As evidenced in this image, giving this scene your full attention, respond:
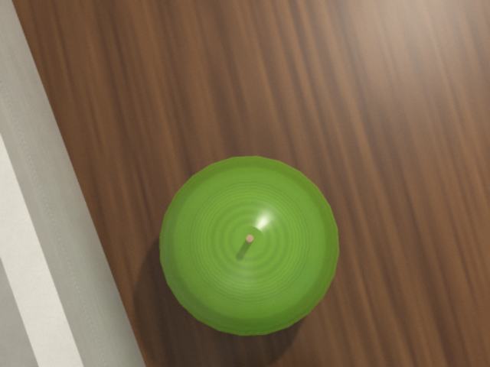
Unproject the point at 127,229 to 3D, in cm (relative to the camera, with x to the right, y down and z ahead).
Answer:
(-5.0, 2.0, 36.3)

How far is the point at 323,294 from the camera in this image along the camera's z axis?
1.054ft

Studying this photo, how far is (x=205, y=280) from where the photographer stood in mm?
303

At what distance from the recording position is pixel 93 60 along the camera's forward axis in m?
0.37

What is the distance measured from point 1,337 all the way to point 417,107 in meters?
0.20

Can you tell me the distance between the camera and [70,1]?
376mm

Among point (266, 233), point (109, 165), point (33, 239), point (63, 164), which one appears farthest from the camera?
point (109, 165)

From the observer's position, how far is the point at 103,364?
0.880 feet

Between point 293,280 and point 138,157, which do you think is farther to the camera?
point 138,157

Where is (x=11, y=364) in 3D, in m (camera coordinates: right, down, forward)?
(-0.097, 0.075, 0.353)

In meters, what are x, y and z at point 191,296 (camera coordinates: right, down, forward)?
(-0.020, 0.041, 0.310)

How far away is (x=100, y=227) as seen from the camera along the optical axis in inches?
14.31

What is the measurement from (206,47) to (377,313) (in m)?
0.14

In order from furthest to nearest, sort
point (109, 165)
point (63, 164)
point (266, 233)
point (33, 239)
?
1. point (109, 165)
2. point (63, 164)
3. point (266, 233)
4. point (33, 239)

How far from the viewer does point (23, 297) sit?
24.1cm

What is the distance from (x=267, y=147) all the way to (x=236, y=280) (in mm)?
86

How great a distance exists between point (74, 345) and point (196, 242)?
0.247ft

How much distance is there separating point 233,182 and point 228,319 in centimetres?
5.0

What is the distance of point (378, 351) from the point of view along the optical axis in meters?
0.36

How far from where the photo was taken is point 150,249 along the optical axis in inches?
14.26

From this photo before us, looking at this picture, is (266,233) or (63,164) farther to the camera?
(63,164)

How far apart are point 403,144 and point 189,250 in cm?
11.6

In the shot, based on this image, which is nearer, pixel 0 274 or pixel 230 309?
pixel 230 309
